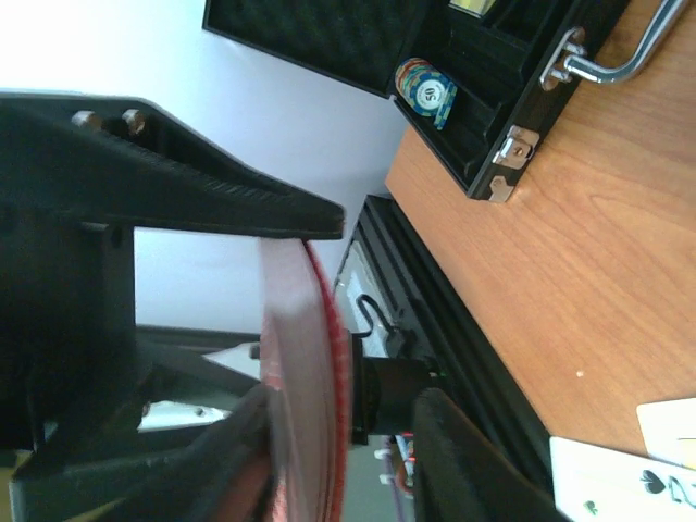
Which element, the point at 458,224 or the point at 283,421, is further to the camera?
the point at 458,224

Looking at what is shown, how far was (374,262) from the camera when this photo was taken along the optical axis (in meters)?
0.538

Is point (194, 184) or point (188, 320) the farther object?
point (188, 320)

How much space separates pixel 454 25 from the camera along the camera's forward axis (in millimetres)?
389

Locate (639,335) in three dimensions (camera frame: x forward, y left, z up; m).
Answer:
(0.209, -0.145, -0.037)

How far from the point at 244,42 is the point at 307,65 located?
68 millimetres

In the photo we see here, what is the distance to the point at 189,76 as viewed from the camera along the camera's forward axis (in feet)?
1.515

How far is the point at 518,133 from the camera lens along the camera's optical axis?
0.277 meters

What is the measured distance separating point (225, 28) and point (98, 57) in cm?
13.6

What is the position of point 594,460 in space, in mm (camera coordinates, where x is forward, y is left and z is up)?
(221, -129, -105)

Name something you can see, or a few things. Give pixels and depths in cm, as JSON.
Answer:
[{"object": "deck", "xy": [310, 381], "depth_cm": 7.8}]

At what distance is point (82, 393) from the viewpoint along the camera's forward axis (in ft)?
0.426

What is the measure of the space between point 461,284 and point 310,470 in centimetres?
29.0

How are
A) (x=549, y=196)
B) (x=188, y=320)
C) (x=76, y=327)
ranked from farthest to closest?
(x=188, y=320), (x=549, y=196), (x=76, y=327)

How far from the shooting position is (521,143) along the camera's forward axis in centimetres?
27.8

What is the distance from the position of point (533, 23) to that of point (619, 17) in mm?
62

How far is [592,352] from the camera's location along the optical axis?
23.2 cm

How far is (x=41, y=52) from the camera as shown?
0.423 m
